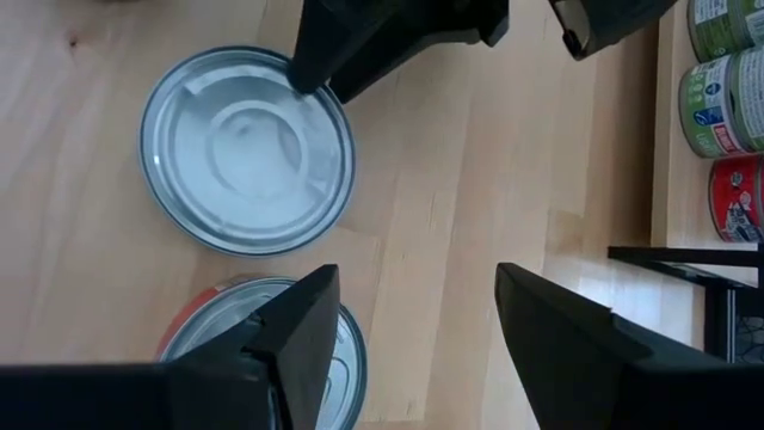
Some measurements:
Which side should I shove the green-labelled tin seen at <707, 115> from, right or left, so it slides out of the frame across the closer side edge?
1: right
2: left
2
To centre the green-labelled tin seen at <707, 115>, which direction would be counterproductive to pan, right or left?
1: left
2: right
1
